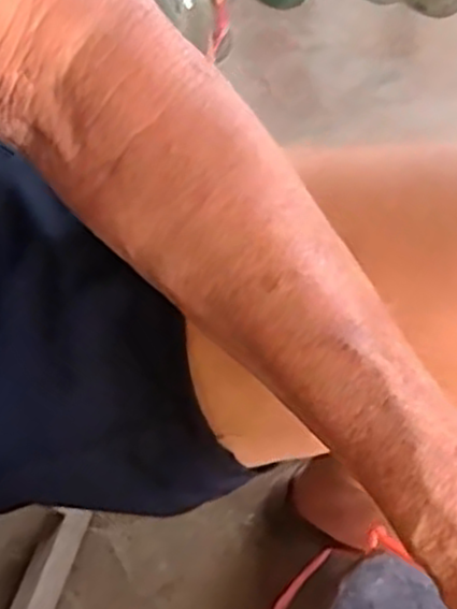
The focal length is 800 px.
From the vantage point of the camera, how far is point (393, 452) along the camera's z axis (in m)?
0.254

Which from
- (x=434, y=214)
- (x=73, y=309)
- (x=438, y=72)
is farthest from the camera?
(x=438, y=72)

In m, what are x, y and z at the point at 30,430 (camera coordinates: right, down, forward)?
(-0.099, 0.063, 0.407)

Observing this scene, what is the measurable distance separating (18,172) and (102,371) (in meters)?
0.112

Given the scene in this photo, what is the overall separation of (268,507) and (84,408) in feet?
1.351

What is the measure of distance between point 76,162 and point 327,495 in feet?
1.531

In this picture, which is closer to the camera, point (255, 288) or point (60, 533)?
point (255, 288)

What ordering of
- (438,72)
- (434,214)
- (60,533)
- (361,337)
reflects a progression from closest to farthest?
1. (361,337)
2. (434,214)
3. (60,533)
4. (438,72)

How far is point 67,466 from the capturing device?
428mm

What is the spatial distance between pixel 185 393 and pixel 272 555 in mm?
425

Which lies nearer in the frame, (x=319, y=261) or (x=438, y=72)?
(x=319, y=261)

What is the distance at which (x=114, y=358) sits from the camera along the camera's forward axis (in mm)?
380

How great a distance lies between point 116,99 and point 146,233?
4.9 centimetres

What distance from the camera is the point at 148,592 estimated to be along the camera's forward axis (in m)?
0.758

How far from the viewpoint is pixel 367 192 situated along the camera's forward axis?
332 millimetres

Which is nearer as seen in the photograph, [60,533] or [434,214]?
[434,214]

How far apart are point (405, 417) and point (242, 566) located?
1.785 feet

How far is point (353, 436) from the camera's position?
0.860 feet

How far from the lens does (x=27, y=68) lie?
290 millimetres

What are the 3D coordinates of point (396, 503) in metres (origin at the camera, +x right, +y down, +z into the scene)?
(0.054, 0.064, 0.255)

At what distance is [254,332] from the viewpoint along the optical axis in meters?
0.279

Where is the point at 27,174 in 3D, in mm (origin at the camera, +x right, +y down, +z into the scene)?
(-102, -66, 409)

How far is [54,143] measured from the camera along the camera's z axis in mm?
305
